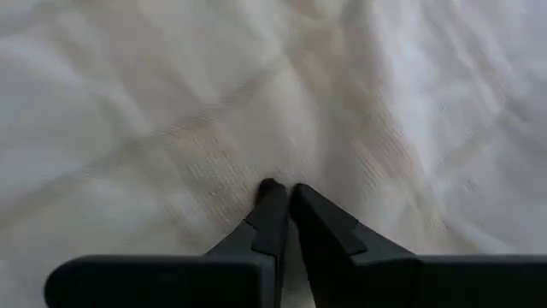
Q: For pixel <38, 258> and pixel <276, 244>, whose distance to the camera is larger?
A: pixel <38, 258>
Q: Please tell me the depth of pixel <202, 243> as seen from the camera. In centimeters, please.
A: roughly 9.4 cm
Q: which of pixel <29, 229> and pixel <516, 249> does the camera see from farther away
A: pixel <516, 249>
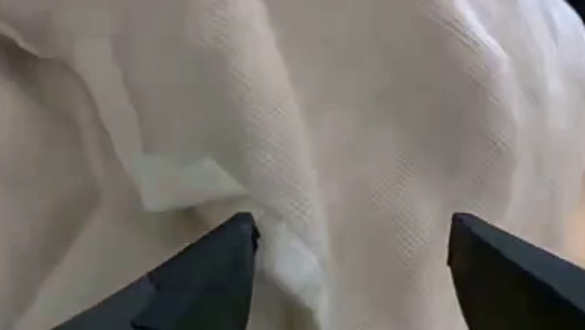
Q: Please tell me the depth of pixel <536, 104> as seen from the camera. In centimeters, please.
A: roughly 15.6 cm
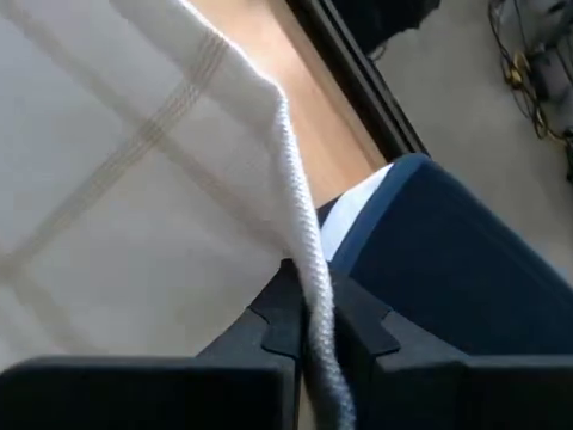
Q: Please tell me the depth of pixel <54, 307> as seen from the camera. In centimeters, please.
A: roughly 17.8 cm
